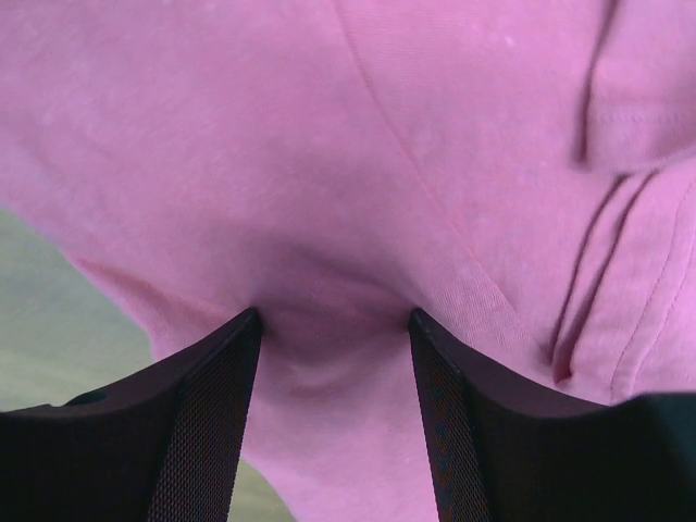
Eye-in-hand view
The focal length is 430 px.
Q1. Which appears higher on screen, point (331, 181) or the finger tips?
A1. Point (331, 181) is higher in the picture.

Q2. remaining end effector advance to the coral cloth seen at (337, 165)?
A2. In the gripper's forward direction, the gap from the tips to the coral cloth seen at (337, 165) measures 28 mm.

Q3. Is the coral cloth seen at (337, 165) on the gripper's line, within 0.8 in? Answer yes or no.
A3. No.

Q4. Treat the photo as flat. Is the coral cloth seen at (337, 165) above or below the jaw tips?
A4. In the photo, the coral cloth seen at (337, 165) is above the jaw tips.

